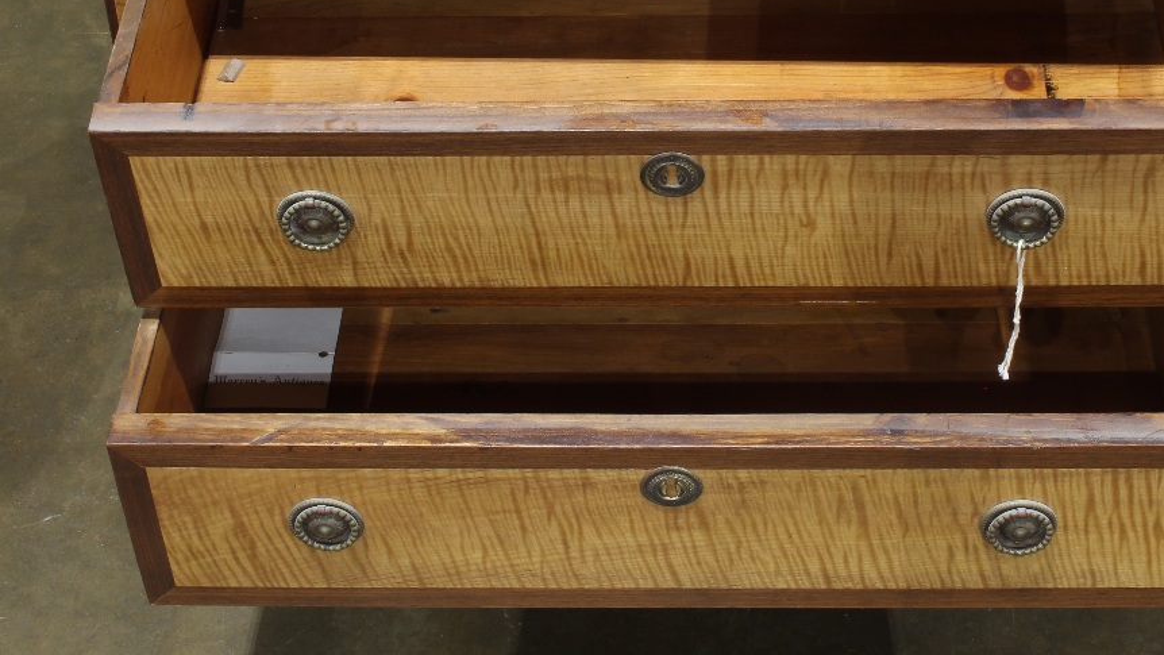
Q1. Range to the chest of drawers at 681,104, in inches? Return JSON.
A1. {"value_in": 83.1}

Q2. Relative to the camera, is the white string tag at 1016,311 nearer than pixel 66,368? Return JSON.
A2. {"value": true}

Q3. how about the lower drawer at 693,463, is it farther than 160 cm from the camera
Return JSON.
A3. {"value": true}

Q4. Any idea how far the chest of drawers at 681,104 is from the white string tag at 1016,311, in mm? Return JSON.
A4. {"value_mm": 328}

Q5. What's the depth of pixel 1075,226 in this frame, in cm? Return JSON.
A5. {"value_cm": 217.9}

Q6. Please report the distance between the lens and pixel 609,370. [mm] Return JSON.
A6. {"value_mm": 2449}

